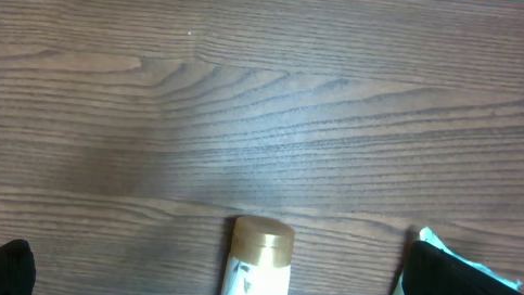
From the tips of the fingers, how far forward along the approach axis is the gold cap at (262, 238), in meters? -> Roughly 0.130 meters
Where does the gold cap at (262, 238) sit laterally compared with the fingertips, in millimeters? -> 36 millimeters right
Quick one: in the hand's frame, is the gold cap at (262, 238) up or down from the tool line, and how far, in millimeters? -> 109 millimeters down
